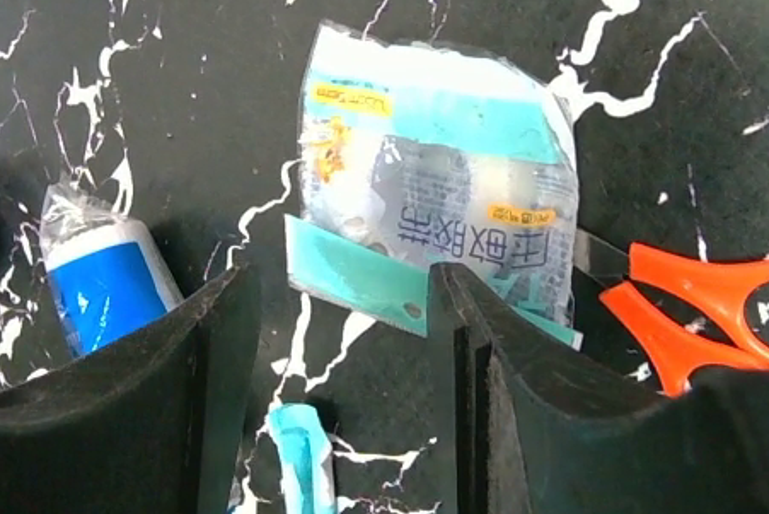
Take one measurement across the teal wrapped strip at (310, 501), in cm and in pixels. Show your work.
Physical size: about 1.6 cm
Edges: (285, 503), (337, 500)
Size in pixels = sqrt((337 - 285)^2 + (503 - 500)^2) = 52 px
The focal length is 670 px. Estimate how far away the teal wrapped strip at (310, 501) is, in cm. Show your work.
Distance from the camera = focal length * physical size / size in pixels = 670 * 1.6 / 52 = 20.6 cm
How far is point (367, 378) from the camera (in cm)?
18.7
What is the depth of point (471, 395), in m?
0.100
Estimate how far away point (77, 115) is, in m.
0.240
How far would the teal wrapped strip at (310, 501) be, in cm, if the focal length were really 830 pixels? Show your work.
Distance from the camera = focal length * physical size / size in pixels = 830 * 1.6 / 52 = 25.5 cm
